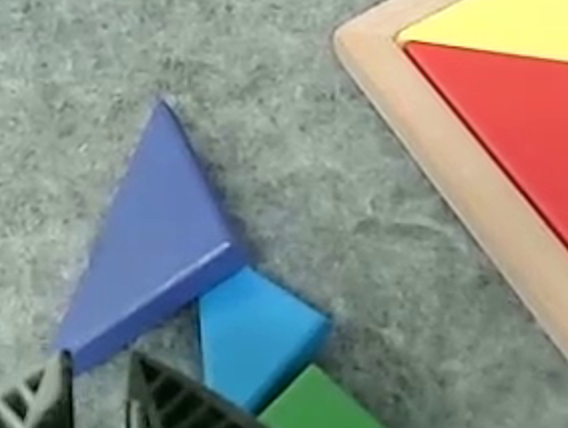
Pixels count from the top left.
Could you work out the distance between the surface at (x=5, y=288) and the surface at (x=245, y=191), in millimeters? 58 millimeters
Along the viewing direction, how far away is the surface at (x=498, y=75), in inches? 8.0 inches
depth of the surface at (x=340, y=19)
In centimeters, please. 22.3 centimeters
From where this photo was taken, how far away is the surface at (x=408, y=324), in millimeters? 183 millimeters
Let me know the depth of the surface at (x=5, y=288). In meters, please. 0.197 meters
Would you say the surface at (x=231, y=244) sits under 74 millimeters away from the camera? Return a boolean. false
